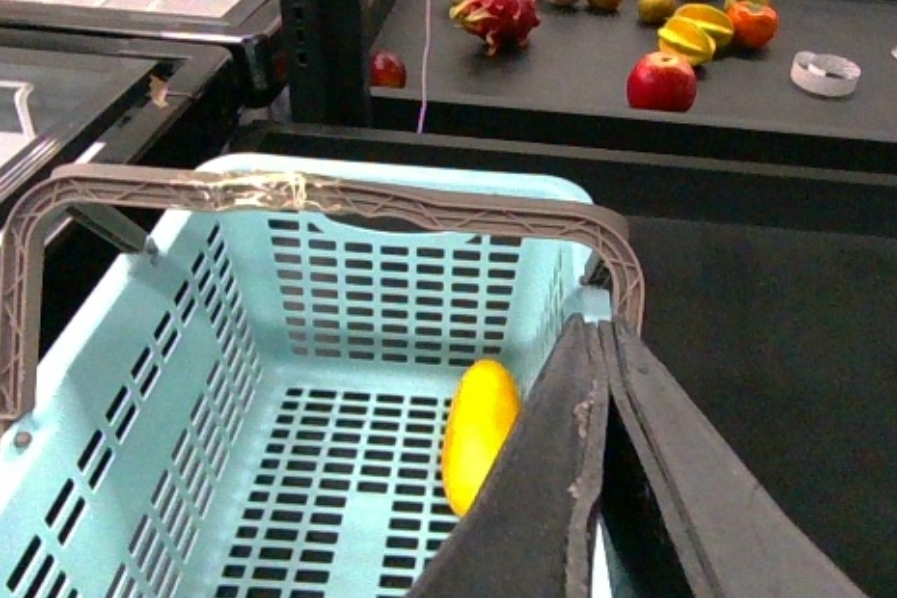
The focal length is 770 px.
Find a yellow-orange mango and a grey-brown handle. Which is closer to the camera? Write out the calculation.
Yellow-orange mango: pixel (479, 434), depth ≈ 53.4 cm
Grey-brown handle: pixel (313, 199), depth ≈ 33.0 cm
Depths: 33.0 < 53.4
Closer to the camera: grey-brown handle
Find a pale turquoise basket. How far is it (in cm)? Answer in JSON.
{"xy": [132, 419], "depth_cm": 43.1}
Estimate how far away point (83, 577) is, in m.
0.382
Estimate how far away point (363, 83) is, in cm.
89.2
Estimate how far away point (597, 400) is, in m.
0.079
